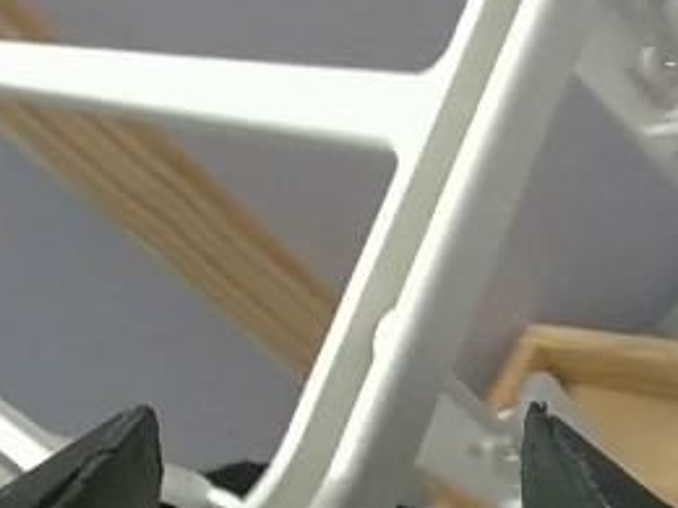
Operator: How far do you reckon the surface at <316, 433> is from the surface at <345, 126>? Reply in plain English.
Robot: Taking depth into account, the surface at <316, 433> and the surface at <345, 126> are 5.4 centimetres apart.
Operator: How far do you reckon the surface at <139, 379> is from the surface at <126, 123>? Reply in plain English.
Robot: Taking depth into account, the surface at <139, 379> and the surface at <126, 123> are 20.8 centimetres apart.
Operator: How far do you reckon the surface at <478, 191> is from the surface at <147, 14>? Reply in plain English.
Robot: Taking depth into account, the surface at <478, 191> and the surface at <147, 14> are 41.2 centimetres apart.
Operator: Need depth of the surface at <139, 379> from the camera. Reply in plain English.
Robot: Measured from the camera, the surface at <139, 379> is 63.1 centimetres away.
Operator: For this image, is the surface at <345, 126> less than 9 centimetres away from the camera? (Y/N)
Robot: N
